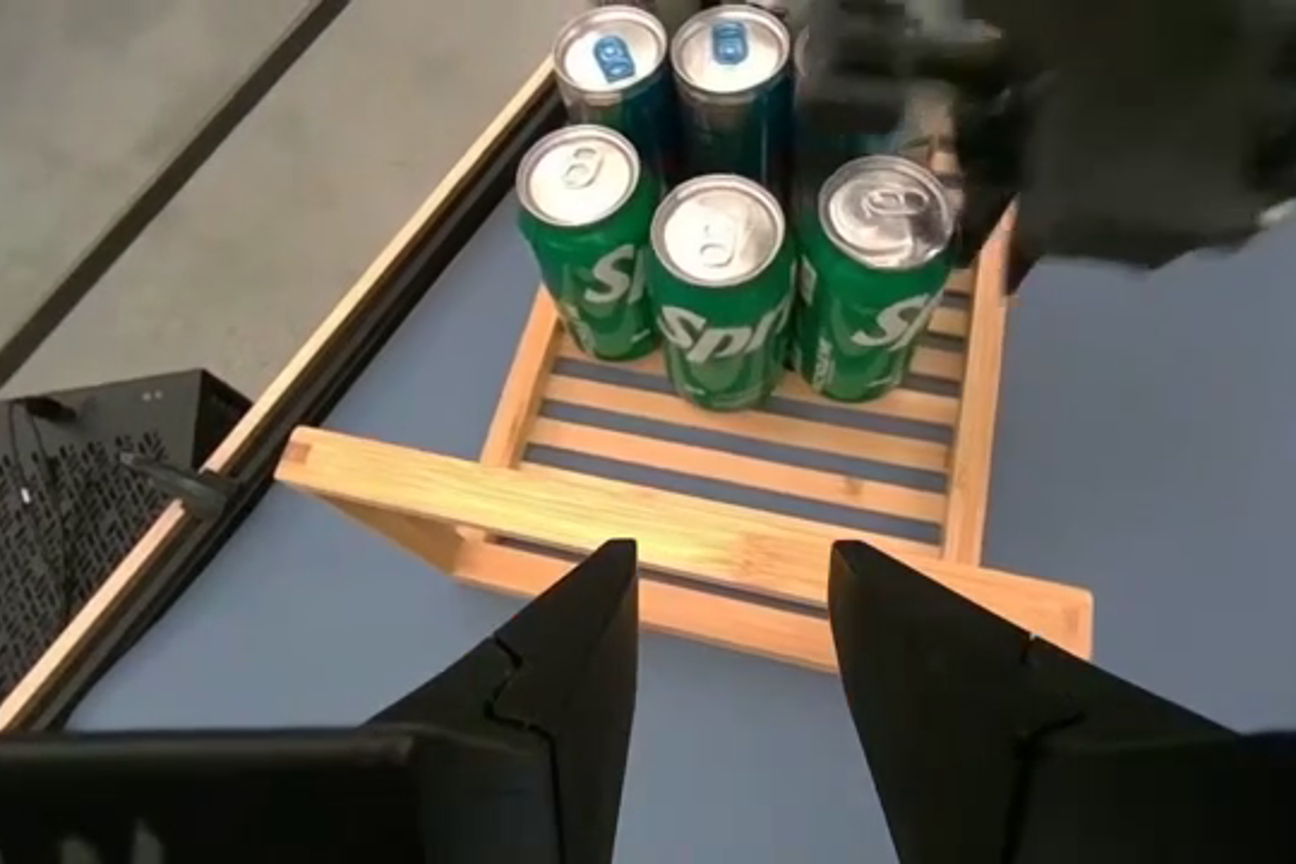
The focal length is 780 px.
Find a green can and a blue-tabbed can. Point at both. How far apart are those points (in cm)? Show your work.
Green can: pixel (877, 236), depth: about 30.9 cm
Blue-tabbed can: pixel (610, 46), depth: about 35.0 cm
Gap in the image plane: about 14.6 cm
Depth gap = 35.0 - 30.9 = 4.1 cm
Distance = sqrt(gap in the image plane^2 + depth gap^2) = sqrt(14.6^2 + 4.1^2) = 15.2 cm
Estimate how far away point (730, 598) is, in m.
0.37
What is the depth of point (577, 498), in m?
0.24
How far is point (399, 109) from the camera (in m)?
1.74
